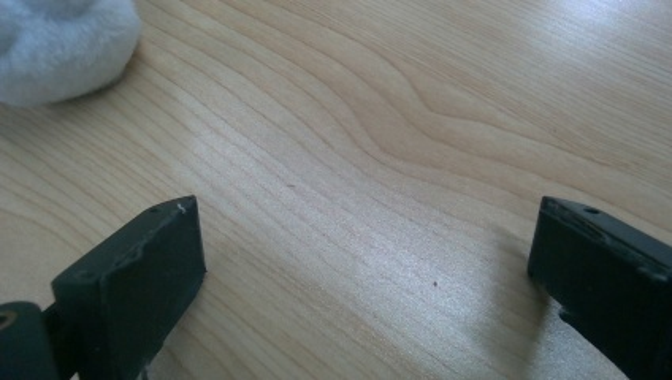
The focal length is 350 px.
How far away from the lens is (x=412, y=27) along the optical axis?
144 millimetres

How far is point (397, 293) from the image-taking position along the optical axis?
3.82 inches

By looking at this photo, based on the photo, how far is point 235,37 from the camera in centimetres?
14.2

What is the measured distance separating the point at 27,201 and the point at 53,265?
2.6 centimetres

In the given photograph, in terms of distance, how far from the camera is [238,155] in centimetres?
11.7

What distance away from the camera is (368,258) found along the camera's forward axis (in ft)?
0.333

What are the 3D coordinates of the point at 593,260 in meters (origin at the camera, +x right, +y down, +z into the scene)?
(0.052, 0.014, 0.068)

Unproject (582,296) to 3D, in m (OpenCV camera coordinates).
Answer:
(0.052, 0.022, 0.072)

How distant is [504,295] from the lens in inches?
3.81

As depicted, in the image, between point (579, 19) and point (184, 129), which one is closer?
point (184, 129)

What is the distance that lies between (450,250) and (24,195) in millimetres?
137

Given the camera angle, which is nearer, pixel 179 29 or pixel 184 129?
pixel 184 129

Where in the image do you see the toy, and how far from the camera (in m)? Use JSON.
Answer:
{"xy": [59, 43], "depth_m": 0.101}

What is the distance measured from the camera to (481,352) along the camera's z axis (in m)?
0.090

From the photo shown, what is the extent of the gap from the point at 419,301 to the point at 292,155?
0.061m

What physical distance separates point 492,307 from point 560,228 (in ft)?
0.104

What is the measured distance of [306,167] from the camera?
0.115 m
